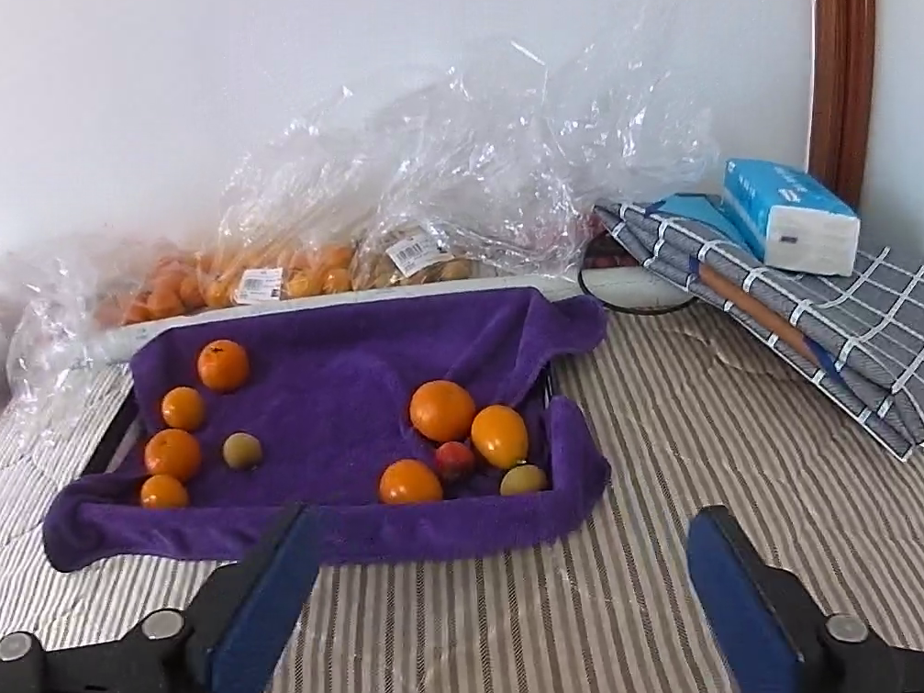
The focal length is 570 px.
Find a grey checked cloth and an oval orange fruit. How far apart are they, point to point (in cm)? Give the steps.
Grey checked cloth: at (894, 335), depth ≈ 37.0 cm
Oval orange fruit: at (439, 409), depth ≈ 34.4 cm
Offset in the image plane ≈ 35.1 cm
Depth offset = 37.0 - 34.4 = 2.6 cm
Straight-line distance = √(offset in the image plane² + depth offset²) = √(35.1² + 2.6²) = 35.2 cm
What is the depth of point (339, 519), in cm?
27.9
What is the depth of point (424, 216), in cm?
48.8
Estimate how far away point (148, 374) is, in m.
0.400
